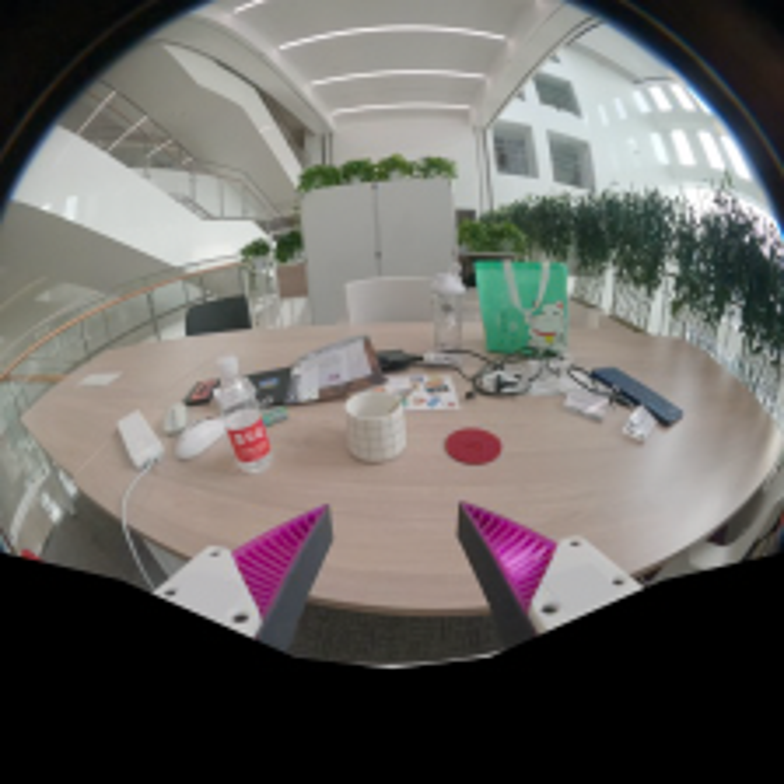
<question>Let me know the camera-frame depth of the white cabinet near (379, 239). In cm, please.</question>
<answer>273.2</answer>
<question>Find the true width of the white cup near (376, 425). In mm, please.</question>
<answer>79</answer>
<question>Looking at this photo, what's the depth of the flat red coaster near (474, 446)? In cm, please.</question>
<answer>46.0</answer>
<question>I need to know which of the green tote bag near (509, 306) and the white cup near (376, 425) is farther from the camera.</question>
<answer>green tote bag</answer>
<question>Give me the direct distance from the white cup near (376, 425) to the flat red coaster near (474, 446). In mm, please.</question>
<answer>162</answer>
